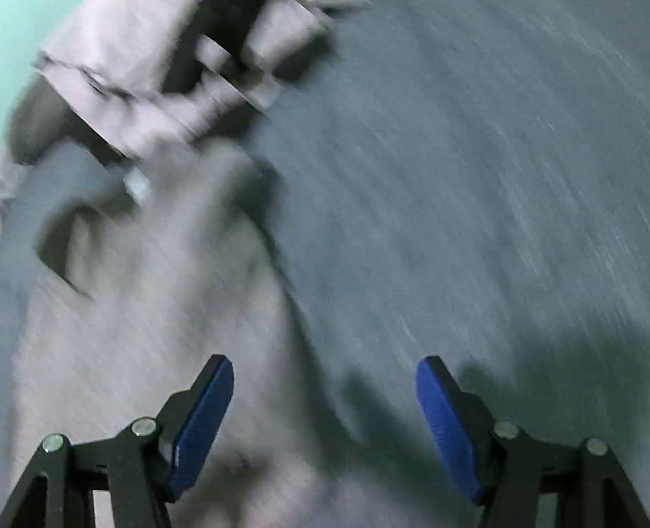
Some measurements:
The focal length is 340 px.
Using depth, how far is the point at (405, 509) from the point at (378, 267) in cm? No need to be exact. Reply in plain English. Around 13 centimetres, point to point.
Is it the point at (405, 509) or the point at (400, 158) that's closer to the camera? Reply in plain English. The point at (405, 509), by the look of it.
How far back from the lens is the point at (302, 488) in cm? No need to be exact. Reply in plain English. Approximately 15 centimetres.
